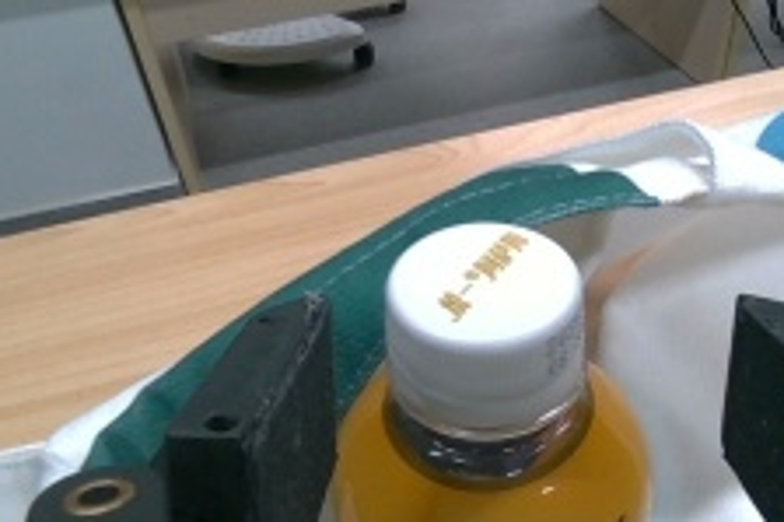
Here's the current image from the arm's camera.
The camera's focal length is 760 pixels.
Q1. If the image were displayed upside down on a monitor, which of the white cap @ x=484, y=324 or the bottle @ x=491, y=481 would a viewer see further down the screen?
A1. the white cap

Q2. Which of the bottle @ x=491, y=481 or the white cap @ x=484, y=324 leaves more empty space between itself and the bottom of the image?
A2. the white cap

